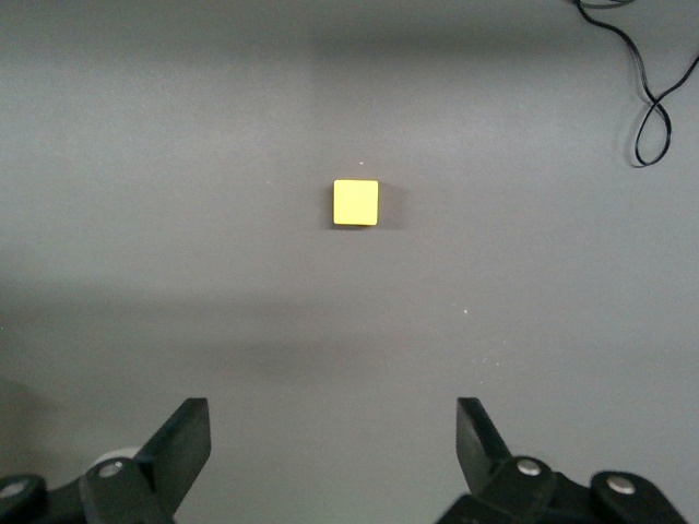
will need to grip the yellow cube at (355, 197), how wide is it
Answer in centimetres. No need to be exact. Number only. 5
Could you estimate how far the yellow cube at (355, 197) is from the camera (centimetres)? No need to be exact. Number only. 49
